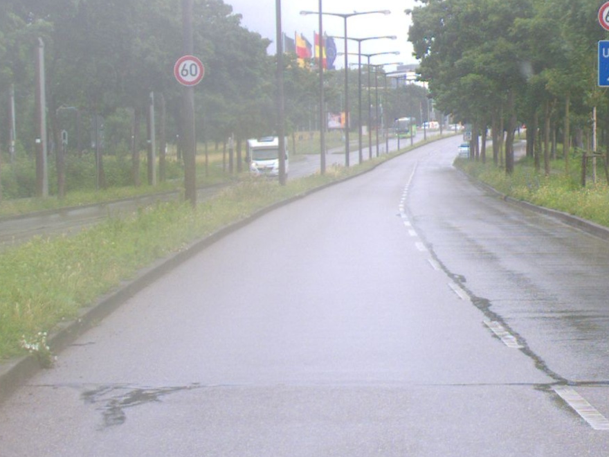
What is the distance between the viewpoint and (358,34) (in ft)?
154

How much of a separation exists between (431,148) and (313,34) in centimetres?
327

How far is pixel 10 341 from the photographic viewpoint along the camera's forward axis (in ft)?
52.2

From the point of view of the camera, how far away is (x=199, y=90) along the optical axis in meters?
46.9

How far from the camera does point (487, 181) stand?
1847 inches

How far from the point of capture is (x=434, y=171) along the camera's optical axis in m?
46.9

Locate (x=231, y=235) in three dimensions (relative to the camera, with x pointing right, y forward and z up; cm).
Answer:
(-121, 3948, -10)

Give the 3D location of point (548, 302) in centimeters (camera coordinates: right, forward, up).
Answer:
(485, 4714, -148)

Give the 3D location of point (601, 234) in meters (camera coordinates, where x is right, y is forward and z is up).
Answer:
(5.85, 46.67, -0.11)

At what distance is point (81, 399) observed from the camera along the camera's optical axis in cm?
1480

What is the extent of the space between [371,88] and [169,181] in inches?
173

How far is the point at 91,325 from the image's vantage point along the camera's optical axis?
18.9 meters

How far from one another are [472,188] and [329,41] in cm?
406

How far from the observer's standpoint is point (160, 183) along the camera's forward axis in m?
47.0

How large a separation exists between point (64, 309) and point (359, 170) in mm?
28036

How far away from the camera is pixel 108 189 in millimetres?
46955
